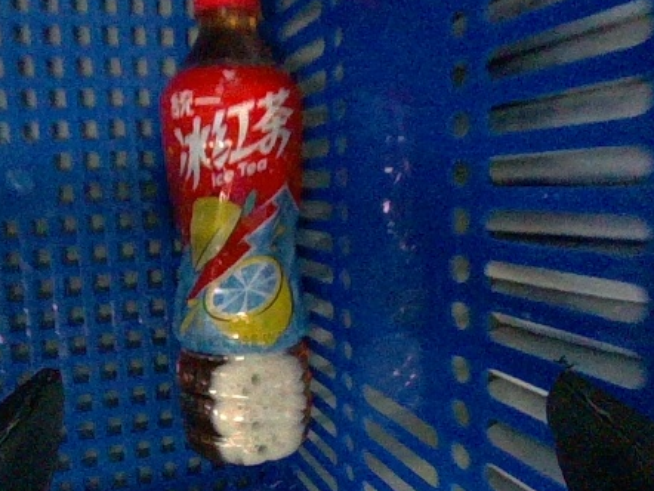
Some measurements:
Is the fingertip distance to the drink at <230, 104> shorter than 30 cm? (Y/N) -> Y.
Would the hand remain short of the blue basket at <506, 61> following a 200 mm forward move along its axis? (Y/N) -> N.
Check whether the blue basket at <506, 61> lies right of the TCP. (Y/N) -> Y.
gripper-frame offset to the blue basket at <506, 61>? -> Right by 6.1 cm, up by 3.7 cm, forward by 9.0 cm.
